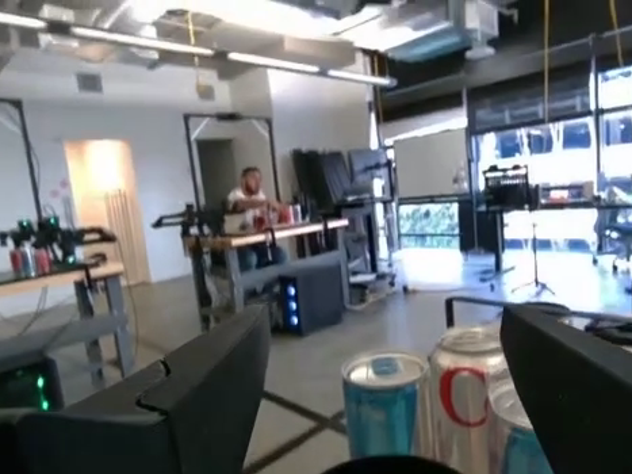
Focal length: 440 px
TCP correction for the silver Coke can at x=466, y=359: right by 7.2 centimetres / down by 11.9 centimetres
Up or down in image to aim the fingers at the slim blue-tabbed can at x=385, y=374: down
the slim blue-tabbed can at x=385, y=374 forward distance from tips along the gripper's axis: 11.8 centimetres
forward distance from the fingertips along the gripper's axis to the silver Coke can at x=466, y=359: 16.1 centimetres
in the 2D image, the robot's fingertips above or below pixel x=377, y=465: above
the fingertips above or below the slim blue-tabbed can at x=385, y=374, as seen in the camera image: above
